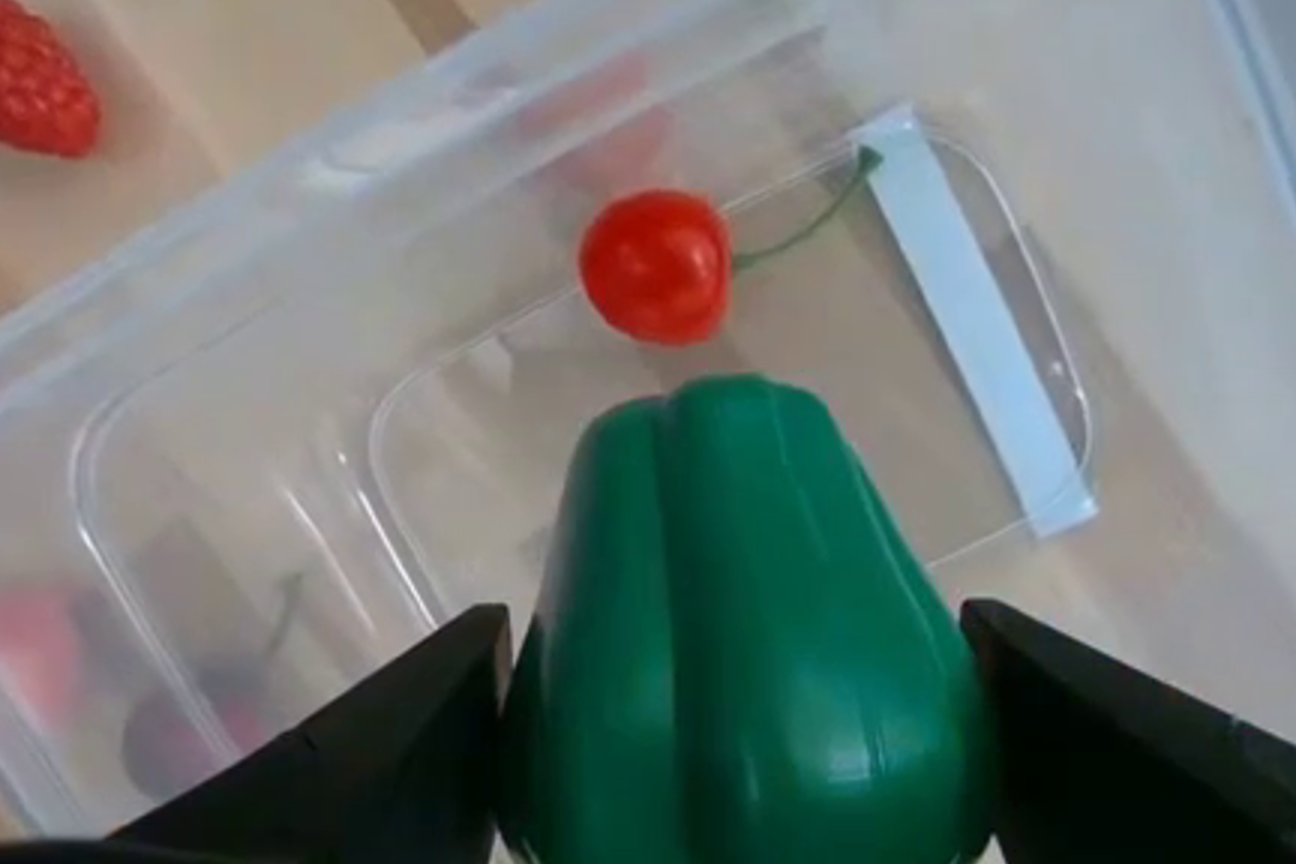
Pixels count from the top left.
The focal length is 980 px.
**Question:** Of the raspberry and the green toy pepper near (745, 700), how many sit further left in the photo than the green toy pepper near (745, 700): none or one?
**Answer:** one

**Question:** If I exchange the positions of the raspberry and the red cherry near (658, 262), which way does the red cherry near (658, 262) travel in this photo, right or left?
**Answer:** left

**Question:** Switching this landscape shot to portrait by rotating it 90 degrees to the left, is the red cherry near (658, 262) below or above the tupperware?
**Answer:** below

**Question:** In a list sorted by decreasing x-coordinate, would an object exactly at the image centre come before or after the tupperware?
**Answer:** after

**Question:** Ranked by vertical place in the image, with rank 1 nearest the top edge, which of the green toy pepper near (745, 700) or the red cherry near (658, 262) has the lower-numbered rank?
**Answer:** the red cherry

**Question:** Which is nearer to bumping into the top border of the picture: the tupperware or the green toy pepper near (745, 700)?
**Answer:** the tupperware

